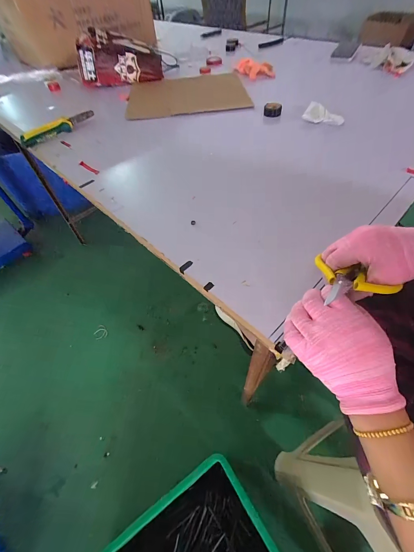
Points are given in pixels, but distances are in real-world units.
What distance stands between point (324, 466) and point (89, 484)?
2.332 feet

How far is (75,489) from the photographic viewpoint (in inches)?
30.17

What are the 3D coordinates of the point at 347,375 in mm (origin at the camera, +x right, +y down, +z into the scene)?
(144, 101, 251)

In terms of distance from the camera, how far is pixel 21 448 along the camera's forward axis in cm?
86.2

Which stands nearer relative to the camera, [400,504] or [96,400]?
[400,504]

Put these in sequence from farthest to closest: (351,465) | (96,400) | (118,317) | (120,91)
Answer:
(118,317) > (96,400) > (120,91) > (351,465)

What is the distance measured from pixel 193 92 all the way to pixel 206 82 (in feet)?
0.212

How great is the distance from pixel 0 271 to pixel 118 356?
799mm

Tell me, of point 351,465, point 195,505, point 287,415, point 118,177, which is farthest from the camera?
point 287,415

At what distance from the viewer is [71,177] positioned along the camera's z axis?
575 mm

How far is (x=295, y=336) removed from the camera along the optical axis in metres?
0.268

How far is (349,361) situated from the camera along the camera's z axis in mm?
249

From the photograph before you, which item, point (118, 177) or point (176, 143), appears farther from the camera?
point (176, 143)

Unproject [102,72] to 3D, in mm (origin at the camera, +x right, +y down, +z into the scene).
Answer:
(-360, -701, 850)

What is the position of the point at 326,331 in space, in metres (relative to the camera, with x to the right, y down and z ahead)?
(0.122, 0.057, 0.252)

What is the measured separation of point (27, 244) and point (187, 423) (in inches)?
47.61

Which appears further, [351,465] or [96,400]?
[96,400]

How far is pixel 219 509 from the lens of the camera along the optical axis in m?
0.663

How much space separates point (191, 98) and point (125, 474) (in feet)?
4.298

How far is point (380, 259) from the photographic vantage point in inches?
10.62

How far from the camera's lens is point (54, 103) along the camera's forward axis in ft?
3.152

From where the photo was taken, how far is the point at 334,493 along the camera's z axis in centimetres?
46.2

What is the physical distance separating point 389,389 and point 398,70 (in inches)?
39.78
